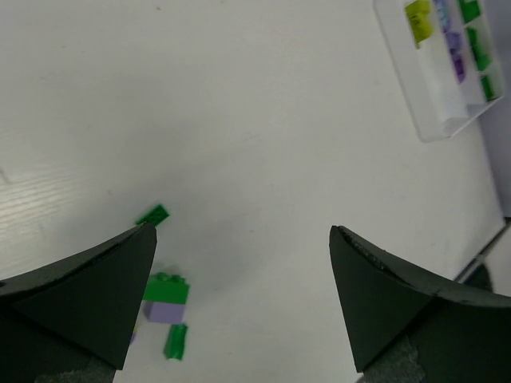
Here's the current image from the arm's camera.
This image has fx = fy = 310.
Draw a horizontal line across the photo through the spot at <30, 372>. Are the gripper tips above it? yes
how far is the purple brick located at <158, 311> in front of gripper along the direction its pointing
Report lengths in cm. 1.8
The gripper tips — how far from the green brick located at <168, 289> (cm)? 18.2
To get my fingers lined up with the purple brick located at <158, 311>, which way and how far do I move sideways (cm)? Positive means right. -8.5
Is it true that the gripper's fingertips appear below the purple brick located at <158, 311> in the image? no
